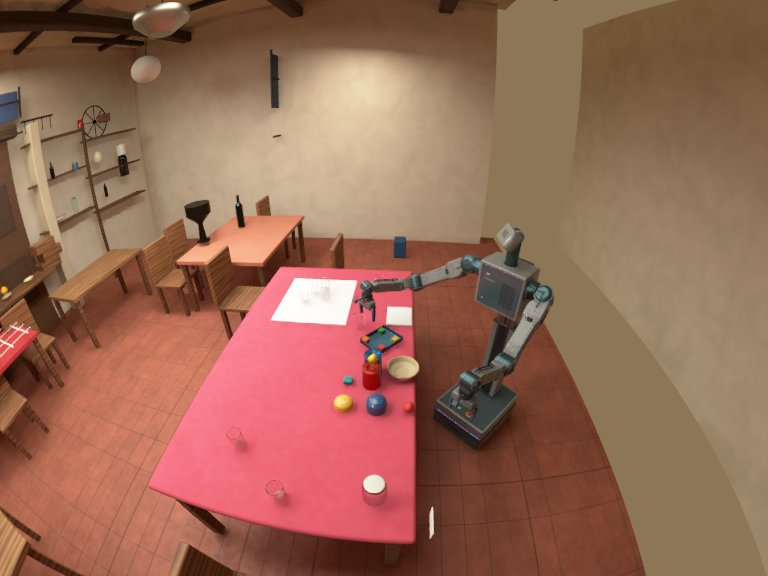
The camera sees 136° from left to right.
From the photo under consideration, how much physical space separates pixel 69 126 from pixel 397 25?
5.385 meters

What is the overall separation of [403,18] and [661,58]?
3.632 meters

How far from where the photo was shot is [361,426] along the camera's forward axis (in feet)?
4.889

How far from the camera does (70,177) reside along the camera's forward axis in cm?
319.4

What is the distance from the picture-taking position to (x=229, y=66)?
4.089 metres

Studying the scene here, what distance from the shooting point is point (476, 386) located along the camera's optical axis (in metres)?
1.206

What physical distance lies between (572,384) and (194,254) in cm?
426.5

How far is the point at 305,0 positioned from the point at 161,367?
544.1 centimetres

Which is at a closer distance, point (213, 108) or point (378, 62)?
point (378, 62)

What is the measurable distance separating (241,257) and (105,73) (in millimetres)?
4774

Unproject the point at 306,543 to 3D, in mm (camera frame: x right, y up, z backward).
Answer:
(-469, -1548, -1502)

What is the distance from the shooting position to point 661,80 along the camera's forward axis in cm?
227.6

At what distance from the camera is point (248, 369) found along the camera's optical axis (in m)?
1.793

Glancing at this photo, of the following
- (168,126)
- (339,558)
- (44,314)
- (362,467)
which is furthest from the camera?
(168,126)

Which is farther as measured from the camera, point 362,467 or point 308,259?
point 308,259

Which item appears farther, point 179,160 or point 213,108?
point 179,160

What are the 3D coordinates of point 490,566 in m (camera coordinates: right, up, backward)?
(0.632, -1.653, -1.352)

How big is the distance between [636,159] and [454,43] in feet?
10.144

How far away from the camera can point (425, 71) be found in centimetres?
411.4

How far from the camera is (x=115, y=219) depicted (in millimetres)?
4423

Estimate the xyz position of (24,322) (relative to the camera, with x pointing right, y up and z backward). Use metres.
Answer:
(-4.073, -0.391, -2.019)

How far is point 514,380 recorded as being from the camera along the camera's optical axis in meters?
2.735

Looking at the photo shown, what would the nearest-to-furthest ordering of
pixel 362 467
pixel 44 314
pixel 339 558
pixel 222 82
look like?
pixel 362 467 → pixel 339 558 → pixel 44 314 → pixel 222 82
